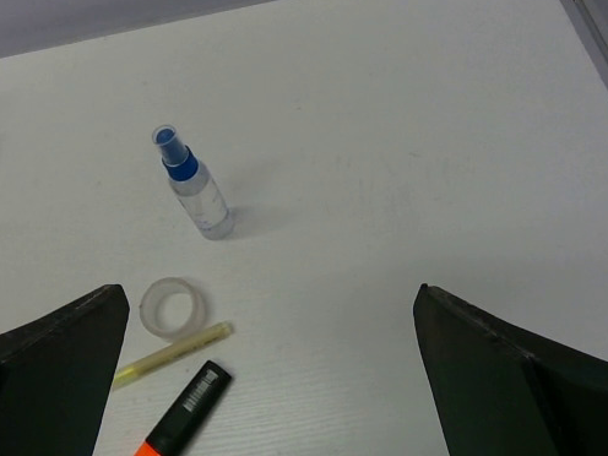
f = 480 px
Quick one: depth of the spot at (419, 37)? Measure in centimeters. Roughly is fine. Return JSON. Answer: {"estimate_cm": 50}
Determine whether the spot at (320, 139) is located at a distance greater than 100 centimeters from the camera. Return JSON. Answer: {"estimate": false}
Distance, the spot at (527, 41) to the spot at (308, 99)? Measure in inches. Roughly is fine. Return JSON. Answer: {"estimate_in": 9}
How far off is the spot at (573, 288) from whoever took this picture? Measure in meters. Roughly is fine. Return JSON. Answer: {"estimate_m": 0.37}
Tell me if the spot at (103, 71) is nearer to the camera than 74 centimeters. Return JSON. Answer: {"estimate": true}
